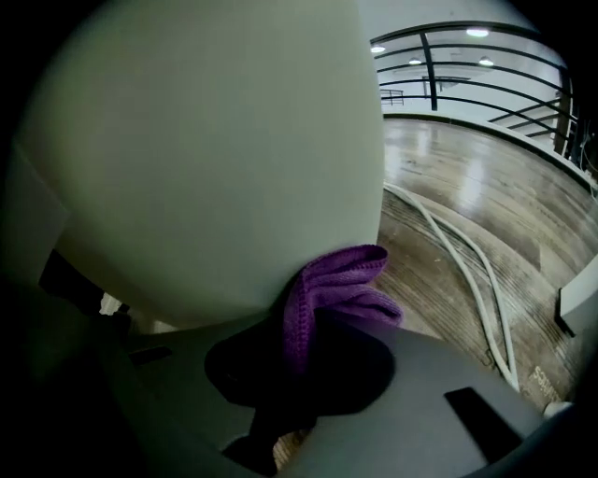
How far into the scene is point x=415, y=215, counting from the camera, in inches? Looks like 7.8in.
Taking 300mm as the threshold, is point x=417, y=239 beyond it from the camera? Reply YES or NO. NO.
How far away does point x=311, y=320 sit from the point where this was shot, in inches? About 3.5in.
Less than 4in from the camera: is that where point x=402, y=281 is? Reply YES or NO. NO.
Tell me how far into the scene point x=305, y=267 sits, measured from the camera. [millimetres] Roughly 107mm.
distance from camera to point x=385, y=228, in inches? Looks like 8.1in.
